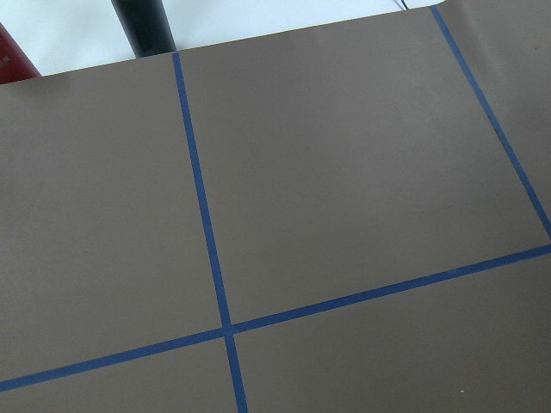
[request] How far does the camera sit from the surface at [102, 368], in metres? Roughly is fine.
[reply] Approximately 0.42 metres
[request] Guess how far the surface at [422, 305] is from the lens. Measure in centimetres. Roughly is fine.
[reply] Approximately 45 centimetres
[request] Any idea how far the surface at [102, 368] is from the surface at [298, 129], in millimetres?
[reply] Approximately 366 millimetres
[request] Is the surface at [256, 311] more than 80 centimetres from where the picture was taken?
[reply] No
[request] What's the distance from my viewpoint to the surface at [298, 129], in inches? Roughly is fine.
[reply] Approximately 21 inches
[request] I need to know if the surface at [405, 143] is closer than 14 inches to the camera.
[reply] No
